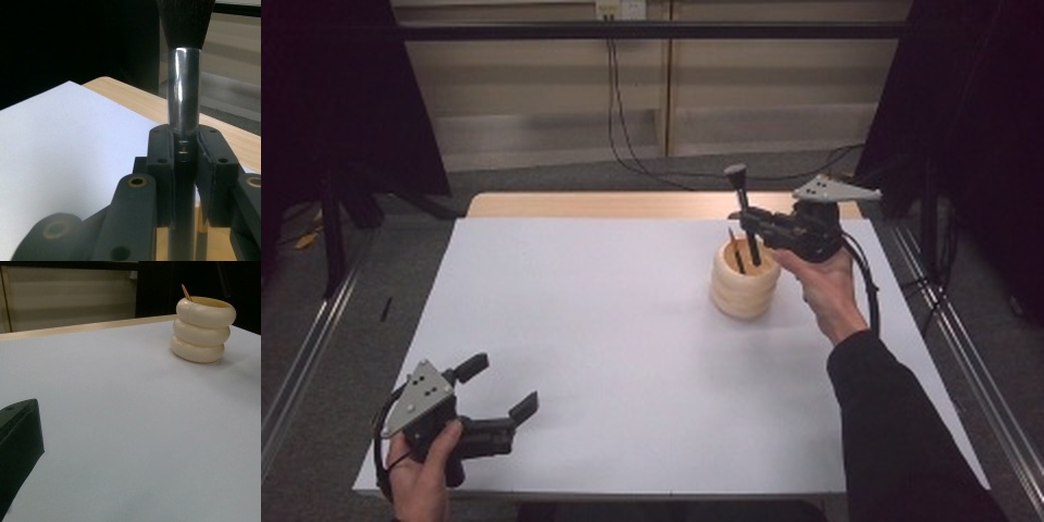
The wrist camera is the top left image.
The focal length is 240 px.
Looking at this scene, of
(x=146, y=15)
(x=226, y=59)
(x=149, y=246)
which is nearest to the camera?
(x=149, y=246)

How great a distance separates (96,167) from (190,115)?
0.29 meters

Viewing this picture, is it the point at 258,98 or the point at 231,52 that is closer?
the point at 231,52

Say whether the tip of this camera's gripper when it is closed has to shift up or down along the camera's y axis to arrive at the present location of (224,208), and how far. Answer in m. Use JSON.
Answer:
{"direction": "down", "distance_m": 0.019}

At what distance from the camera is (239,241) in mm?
64

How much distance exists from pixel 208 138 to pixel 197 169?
0.040 ft

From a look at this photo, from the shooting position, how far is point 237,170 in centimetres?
6.9

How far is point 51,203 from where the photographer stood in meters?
0.32

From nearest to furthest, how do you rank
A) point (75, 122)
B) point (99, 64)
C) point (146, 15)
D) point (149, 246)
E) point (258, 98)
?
1. point (149, 246)
2. point (75, 122)
3. point (99, 64)
4. point (146, 15)
5. point (258, 98)

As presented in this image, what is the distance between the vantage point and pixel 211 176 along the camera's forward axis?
0.232 ft

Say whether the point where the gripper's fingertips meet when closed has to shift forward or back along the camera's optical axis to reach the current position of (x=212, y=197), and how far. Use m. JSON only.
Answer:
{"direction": "back", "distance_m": 0.038}

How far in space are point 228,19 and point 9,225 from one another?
54.77 inches

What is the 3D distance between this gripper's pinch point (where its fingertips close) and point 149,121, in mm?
325

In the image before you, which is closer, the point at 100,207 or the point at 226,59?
the point at 100,207

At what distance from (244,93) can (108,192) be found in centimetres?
153.9

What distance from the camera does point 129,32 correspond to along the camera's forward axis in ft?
3.76

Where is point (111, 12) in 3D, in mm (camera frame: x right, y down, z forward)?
(-80, -514, 1041)

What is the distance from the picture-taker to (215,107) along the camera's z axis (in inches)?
70.26

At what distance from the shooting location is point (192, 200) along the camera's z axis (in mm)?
89

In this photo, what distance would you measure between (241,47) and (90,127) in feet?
3.93

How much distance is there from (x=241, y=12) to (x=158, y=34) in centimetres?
50.5

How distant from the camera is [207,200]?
7.6 centimetres

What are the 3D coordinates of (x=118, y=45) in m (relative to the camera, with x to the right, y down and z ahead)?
(-0.051, -0.405, 1.133)

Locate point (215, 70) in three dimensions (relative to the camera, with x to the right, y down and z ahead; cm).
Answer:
(55.7, -39.5, 147.8)

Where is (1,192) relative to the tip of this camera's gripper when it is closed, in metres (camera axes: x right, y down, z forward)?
(-0.197, 0.079, 0.234)

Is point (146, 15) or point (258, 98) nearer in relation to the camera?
point (146, 15)

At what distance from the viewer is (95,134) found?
0.42m
